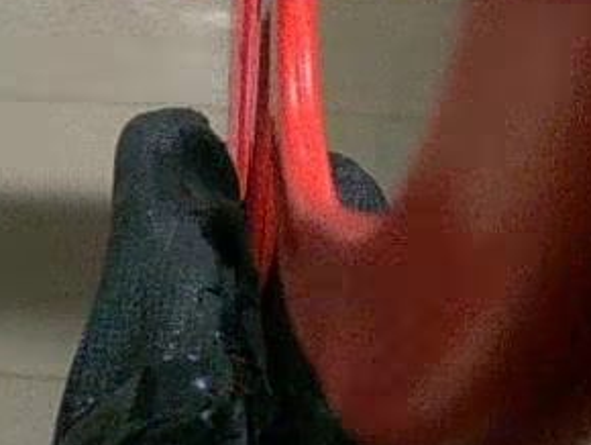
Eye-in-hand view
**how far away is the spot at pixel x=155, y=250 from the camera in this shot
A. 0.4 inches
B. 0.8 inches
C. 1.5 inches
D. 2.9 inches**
D. 2.9 inches

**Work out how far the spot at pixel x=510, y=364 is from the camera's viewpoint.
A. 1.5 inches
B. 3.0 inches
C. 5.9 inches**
B. 3.0 inches

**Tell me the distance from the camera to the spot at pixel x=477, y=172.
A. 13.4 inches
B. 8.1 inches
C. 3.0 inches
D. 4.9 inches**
C. 3.0 inches

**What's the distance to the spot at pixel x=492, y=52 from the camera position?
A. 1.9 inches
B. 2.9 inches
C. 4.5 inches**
B. 2.9 inches

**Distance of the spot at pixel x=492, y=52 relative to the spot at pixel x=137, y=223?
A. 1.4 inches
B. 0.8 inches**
A. 1.4 inches

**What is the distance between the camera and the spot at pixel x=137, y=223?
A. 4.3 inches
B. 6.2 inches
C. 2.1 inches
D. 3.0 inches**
D. 3.0 inches

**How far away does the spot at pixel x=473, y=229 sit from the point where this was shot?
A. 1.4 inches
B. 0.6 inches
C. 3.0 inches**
C. 3.0 inches

